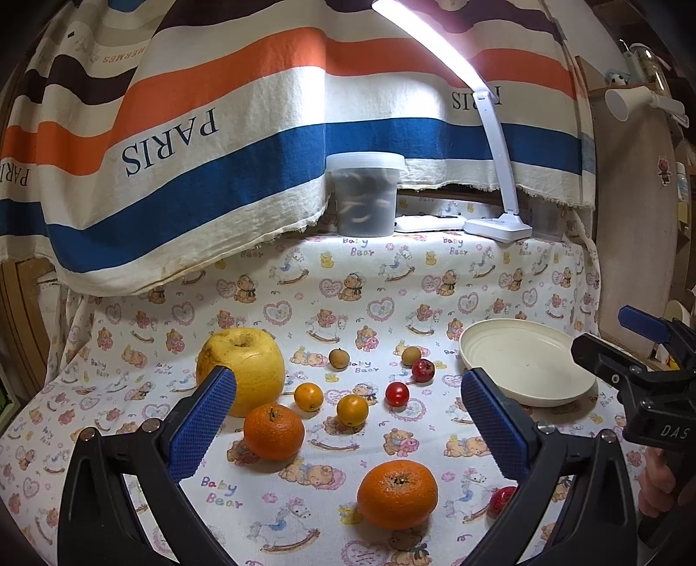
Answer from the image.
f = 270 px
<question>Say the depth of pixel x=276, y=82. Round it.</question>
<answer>Around 9 inches</answer>
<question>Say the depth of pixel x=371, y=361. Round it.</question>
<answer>Around 13 inches</answer>
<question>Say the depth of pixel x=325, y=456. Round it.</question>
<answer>Around 7 inches</answer>
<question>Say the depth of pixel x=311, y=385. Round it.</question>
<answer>Around 10 inches</answer>
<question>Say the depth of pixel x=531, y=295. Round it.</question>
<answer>Around 15 inches</answer>
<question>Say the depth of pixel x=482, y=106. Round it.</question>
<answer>Around 11 inches</answer>
